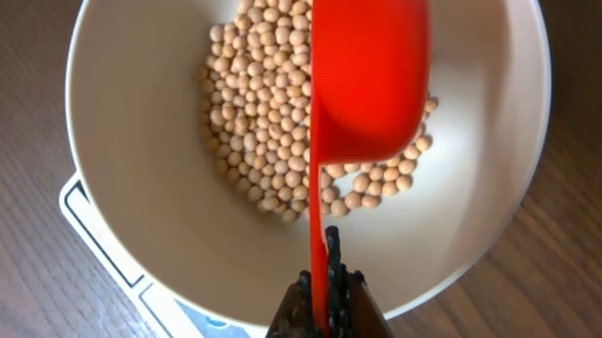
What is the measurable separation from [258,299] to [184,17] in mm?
126

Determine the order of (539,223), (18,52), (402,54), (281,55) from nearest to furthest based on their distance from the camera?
(402,54) < (281,55) < (539,223) < (18,52)

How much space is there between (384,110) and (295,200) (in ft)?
0.361

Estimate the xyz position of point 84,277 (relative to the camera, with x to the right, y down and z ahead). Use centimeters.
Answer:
(-13.5, 6.8, 28.3)

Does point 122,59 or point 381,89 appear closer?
point 381,89

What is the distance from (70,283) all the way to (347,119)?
0.251 meters

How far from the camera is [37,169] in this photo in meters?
0.288

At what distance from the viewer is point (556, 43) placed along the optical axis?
0.227 m

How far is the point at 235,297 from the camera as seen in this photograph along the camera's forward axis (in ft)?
0.536

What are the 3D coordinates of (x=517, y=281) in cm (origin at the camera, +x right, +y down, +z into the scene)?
(11.5, 5.9, 23.3)

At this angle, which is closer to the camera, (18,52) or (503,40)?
(503,40)

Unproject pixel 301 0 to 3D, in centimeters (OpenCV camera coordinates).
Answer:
(0.0, -7.8, 20.5)

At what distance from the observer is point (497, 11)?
0.147m

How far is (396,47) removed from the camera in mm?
105

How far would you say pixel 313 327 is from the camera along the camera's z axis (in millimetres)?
72

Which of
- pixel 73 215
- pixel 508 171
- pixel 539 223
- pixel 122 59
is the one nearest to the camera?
pixel 508 171

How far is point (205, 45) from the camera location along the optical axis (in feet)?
0.697

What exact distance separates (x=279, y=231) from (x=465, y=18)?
12.1cm

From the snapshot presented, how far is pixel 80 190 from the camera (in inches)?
10.42

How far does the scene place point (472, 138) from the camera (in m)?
0.177

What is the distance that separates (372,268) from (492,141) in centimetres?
6.6

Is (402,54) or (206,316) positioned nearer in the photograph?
(402,54)

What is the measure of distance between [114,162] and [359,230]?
0.106m
